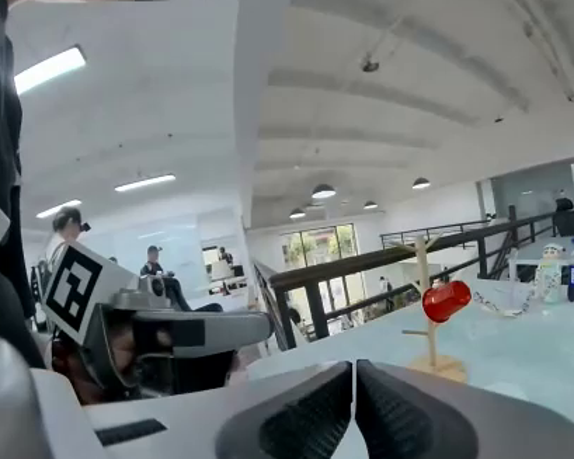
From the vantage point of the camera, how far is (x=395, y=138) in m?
4.933

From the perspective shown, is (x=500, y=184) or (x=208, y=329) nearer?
(x=208, y=329)

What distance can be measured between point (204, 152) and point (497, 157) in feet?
22.956

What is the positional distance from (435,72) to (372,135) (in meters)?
2.239

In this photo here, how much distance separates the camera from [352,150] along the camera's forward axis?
16.823ft

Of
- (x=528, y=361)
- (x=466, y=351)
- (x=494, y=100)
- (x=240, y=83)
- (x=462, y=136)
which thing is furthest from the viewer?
(x=462, y=136)

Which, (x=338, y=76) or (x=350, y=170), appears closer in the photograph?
(x=338, y=76)

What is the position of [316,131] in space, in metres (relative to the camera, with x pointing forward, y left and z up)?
(4.610, -0.565, 2.204)

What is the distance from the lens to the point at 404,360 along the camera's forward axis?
17.65 inches

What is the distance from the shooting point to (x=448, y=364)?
1.126 ft

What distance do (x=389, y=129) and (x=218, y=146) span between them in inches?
154.51

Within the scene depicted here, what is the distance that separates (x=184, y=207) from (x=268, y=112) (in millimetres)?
2890

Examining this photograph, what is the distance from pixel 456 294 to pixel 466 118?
609.8cm

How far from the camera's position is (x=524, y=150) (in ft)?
9.363

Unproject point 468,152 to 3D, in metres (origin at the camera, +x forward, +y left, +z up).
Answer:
(4.329, -4.741, 2.357)

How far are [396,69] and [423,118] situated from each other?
1.887 m

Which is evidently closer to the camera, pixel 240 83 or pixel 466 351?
pixel 466 351

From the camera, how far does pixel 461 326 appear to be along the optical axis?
1.612 feet

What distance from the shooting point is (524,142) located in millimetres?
2822

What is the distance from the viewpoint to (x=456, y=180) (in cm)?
476.6

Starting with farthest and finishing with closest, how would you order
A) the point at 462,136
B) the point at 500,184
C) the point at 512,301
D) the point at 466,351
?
the point at 462,136 > the point at 500,184 > the point at 512,301 > the point at 466,351

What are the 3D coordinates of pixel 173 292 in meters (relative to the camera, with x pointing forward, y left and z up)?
(0.691, 0.385, -0.196)

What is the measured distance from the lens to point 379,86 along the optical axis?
3.243 m
